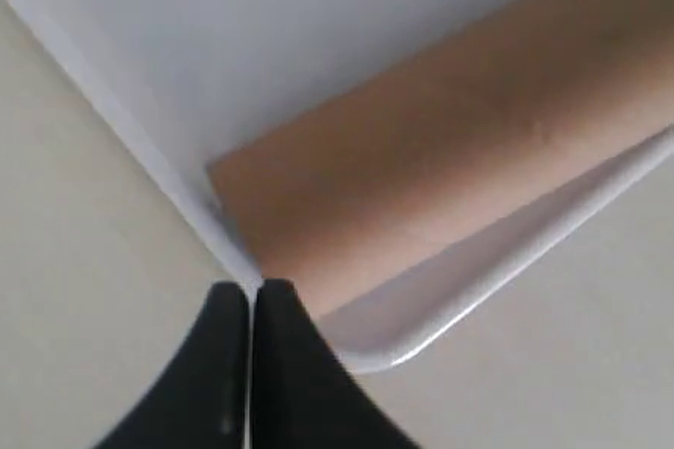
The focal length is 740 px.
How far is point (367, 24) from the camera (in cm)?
22.7
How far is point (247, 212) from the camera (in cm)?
18.2
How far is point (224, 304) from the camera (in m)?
0.107
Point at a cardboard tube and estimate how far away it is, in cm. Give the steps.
Location: (407, 162)
Opposite edges: (472, 26), (557, 184)
Size in pixels = √((557 − 472)² + (184 − 26)²) = 179 px
Real size ≈ 4.6 cm
Distance = focal length × real size ÷ size in pixels = 740 × 4.6 ÷ 179 = 19.0 cm
